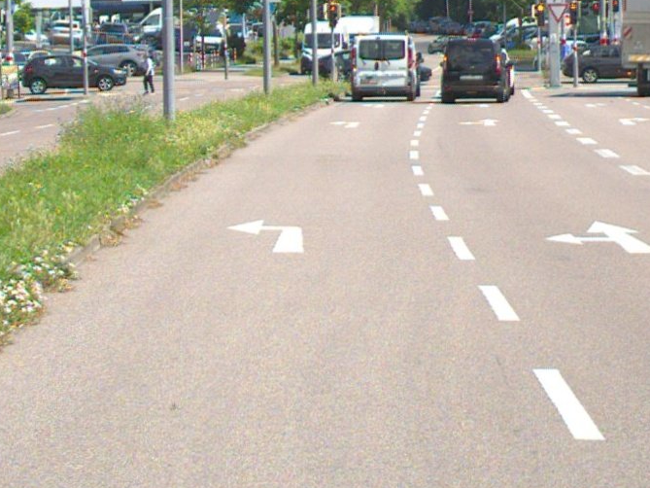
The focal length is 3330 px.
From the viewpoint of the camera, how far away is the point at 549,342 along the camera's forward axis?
1820 centimetres

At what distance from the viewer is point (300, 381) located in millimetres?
15978

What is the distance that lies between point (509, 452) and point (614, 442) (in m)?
0.52

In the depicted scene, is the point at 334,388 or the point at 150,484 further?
the point at 334,388

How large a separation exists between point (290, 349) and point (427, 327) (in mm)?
1631

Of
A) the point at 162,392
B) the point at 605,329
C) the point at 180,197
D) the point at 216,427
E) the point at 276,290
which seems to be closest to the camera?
the point at 216,427

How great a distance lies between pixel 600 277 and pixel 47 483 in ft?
40.3

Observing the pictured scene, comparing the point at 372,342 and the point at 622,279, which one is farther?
the point at 622,279

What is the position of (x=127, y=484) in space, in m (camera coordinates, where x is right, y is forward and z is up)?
(-0.71, 12.14, -0.86)

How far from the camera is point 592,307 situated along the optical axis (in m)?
20.8

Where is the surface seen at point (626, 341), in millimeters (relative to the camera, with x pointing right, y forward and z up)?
(1663, 18408, -535)

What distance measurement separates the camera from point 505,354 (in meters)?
17.5

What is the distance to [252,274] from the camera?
24.1 meters

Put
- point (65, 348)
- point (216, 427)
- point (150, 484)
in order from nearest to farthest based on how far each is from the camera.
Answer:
point (150, 484) → point (216, 427) → point (65, 348)

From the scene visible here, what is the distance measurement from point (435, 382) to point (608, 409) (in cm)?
144

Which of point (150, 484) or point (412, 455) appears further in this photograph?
point (412, 455)

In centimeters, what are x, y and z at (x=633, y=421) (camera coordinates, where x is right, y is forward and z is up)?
(133, 1433, -76)

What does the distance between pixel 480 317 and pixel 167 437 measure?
6547 mm

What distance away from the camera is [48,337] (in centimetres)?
1844

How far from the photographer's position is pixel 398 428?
46.4 ft

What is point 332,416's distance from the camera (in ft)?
47.8

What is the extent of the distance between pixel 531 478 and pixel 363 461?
792 millimetres

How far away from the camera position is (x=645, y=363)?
55.7 ft
